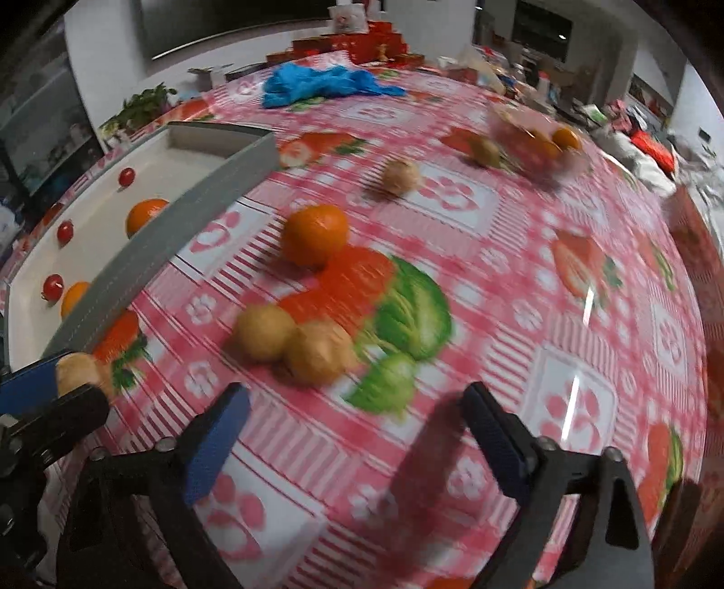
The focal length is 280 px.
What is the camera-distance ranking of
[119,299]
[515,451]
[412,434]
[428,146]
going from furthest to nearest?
[428,146] → [119,299] → [412,434] → [515,451]

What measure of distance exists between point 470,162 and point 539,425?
22.3 cm

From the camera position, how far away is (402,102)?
12.05 inches

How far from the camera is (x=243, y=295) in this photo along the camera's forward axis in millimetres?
143

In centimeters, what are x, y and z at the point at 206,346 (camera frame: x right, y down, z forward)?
(-7.6, 1.9, 12.8)

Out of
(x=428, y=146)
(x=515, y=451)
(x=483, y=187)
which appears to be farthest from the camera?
(x=428, y=146)

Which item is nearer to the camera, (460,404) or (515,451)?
(515,451)

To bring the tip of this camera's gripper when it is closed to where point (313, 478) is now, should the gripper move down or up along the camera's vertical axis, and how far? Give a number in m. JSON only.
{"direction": "down", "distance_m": 0.032}

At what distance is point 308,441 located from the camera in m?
0.106

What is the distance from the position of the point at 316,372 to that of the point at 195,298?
0.297 ft

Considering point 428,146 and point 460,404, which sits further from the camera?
point 428,146

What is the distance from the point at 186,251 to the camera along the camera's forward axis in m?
0.161

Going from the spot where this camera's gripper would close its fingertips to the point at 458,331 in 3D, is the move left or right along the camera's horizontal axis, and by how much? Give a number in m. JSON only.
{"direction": "right", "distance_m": 0.050}

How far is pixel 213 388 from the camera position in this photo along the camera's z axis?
0.117 meters

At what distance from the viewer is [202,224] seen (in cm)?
16.9

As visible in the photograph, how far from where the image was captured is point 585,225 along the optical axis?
0.182 metres

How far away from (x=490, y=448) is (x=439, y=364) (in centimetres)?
5.0

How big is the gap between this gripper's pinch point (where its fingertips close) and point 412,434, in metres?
0.035

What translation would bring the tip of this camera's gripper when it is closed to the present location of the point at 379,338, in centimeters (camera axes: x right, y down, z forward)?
(1.1, -2.3, 0.1)

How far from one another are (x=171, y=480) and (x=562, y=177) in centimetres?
34.1

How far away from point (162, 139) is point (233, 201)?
0.209 meters

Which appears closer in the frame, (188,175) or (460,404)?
(460,404)

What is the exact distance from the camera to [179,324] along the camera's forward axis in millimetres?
134

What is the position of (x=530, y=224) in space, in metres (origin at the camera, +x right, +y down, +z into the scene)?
(0.135, -0.066, 0.176)

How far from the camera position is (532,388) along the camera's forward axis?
115 mm

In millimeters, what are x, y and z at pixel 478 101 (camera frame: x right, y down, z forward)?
(211, -354, 341)

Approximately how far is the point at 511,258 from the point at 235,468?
193 millimetres
